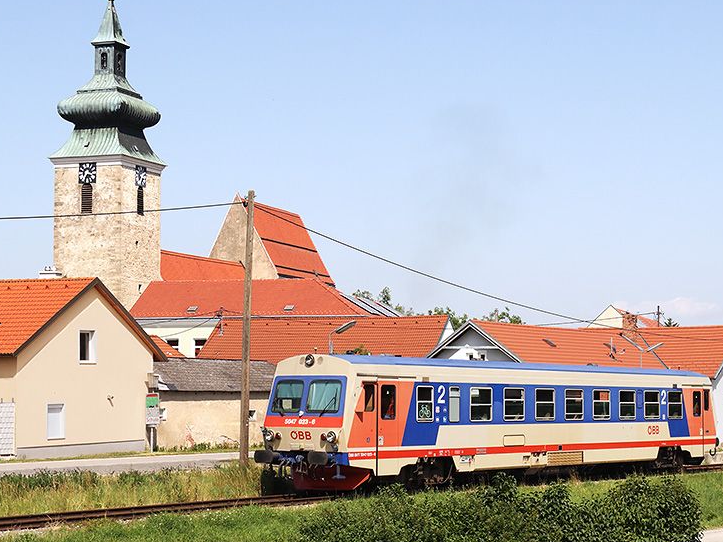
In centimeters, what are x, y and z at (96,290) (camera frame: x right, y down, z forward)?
(-828, 61, 3711)

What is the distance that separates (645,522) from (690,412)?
1685 cm

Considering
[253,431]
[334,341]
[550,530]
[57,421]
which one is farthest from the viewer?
[334,341]

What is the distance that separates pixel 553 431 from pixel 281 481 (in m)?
6.71

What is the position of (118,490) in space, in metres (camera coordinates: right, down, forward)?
(-4.43, 4.00, 21.63)

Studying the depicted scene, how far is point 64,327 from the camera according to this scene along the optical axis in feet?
117

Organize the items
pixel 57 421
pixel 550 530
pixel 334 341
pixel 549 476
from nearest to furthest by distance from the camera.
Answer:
1. pixel 550 530
2. pixel 549 476
3. pixel 57 421
4. pixel 334 341

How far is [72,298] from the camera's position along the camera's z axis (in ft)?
117

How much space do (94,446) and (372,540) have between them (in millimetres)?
24815

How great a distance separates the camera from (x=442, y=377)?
24384 mm

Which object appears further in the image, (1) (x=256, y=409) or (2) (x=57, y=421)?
(1) (x=256, y=409)

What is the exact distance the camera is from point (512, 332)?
4769 centimetres

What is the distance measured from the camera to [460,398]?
81.4 feet

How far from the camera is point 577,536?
1520cm

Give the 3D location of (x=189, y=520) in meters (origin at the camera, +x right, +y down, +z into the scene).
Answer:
(-2.65, 3.84, 18.27)

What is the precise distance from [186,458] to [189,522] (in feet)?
55.2

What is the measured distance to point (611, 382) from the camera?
29606 millimetres

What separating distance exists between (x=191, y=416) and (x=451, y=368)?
1876 cm

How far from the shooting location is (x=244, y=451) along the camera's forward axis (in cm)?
2740

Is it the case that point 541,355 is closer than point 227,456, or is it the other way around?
point 227,456

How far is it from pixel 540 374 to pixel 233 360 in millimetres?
22231

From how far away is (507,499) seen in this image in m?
16.3

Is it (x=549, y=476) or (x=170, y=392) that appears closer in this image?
(x=549, y=476)
